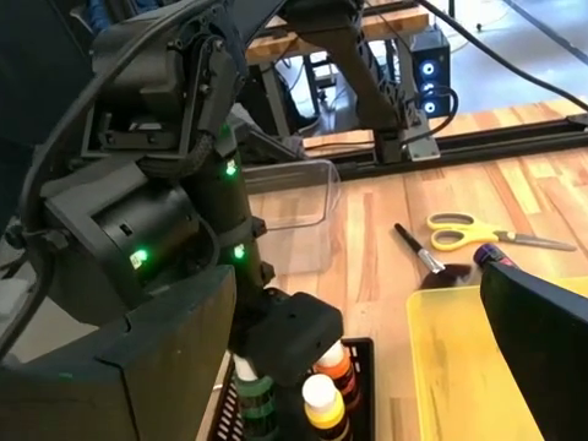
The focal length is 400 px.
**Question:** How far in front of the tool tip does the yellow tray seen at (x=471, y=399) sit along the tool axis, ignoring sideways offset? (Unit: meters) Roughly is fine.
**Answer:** The yellow tray seen at (x=471, y=399) is 0.21 meters ahead.

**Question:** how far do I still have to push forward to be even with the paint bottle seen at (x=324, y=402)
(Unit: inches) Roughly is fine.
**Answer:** Around 6 inches to go.

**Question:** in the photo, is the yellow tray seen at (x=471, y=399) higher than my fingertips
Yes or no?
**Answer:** No.

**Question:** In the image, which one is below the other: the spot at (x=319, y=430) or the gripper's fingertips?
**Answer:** The spot at (x=319, y=430) appears below the gripper's fingertips in the image.

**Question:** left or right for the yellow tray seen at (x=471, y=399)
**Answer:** Right, that's it.

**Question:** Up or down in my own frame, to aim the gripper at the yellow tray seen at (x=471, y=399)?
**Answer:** In the gripper's frame, the vertical direction toward the yellow tray seen at (x=471, y=399) is down.

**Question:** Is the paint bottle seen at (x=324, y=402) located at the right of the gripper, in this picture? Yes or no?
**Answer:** No

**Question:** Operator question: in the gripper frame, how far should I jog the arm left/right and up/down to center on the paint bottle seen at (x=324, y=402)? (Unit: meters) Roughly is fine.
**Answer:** The sideways and vertical offset from the gripper's axis to the paint bottle seen at (x=324, y=402) is 0.02 meters left and 0.20 meters down.

